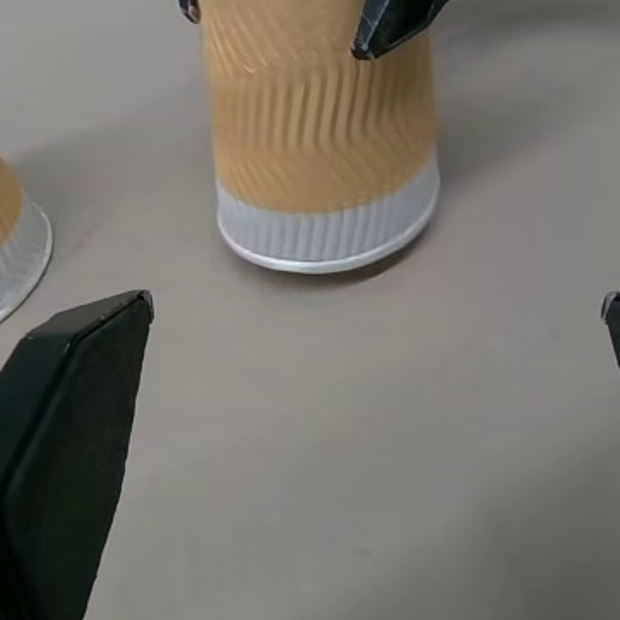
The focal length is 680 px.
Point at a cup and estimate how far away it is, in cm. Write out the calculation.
Position in the image: (326, 163)
Opposite edges: (207, 82), (429, 62)
Apparent size = sqrt((429 - 207)**2 + (82 - 62)**2) = 223 px
Actual size ~ 5.7 cm
Depth = focal length * actual size / apparent size = 680 * 5.7 / 223 = 17.4 cm
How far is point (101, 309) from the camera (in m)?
0.088
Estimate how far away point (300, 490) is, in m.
0.152
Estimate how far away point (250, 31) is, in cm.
15.1
